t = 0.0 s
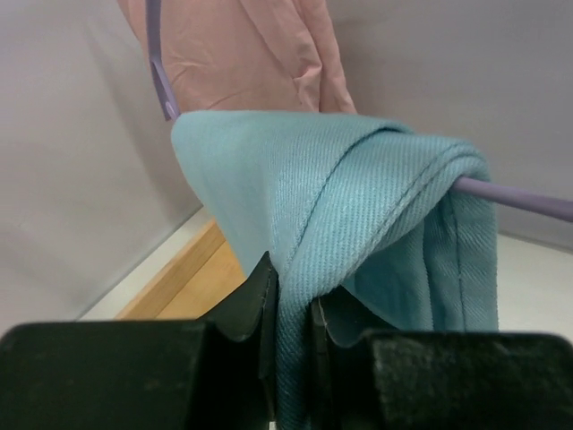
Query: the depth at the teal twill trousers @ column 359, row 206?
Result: ~10.8cm
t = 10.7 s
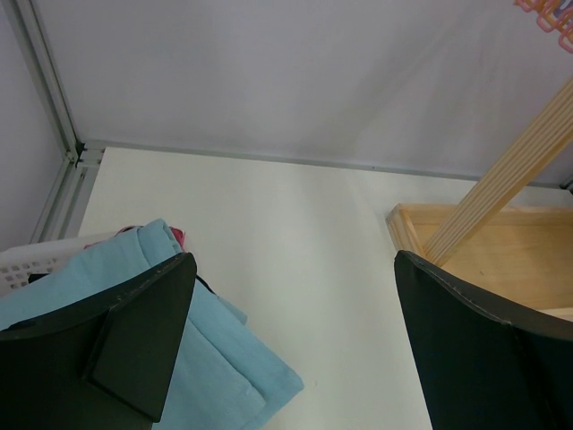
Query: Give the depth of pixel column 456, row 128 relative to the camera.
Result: ~74.1cm
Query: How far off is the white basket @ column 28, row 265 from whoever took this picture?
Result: ~40.5cm
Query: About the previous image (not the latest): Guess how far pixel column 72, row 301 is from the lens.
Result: ~60.7cm
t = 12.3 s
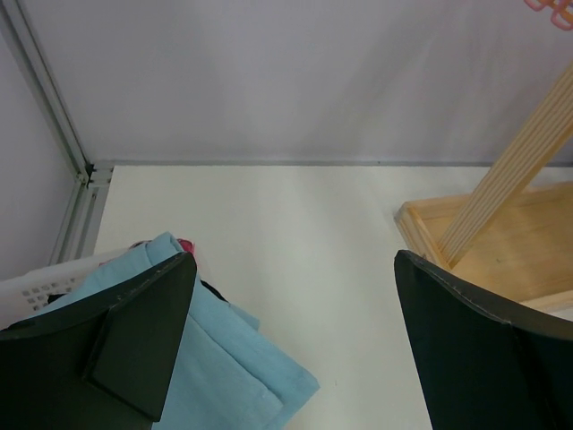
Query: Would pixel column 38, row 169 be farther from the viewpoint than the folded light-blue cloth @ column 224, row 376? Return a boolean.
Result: True
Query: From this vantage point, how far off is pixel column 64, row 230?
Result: ~59.6cm
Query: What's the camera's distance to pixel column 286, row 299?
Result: ~54.3cm
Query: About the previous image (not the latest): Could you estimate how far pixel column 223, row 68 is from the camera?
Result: ~58.2cm
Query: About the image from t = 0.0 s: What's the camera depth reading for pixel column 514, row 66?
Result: ~38.5cm
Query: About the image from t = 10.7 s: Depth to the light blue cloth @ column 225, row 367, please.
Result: ~29.6cm
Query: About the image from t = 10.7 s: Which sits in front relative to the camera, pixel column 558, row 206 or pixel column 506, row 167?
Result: Pixel column 506, row 167
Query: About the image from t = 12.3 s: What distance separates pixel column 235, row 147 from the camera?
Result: ~71.1cm
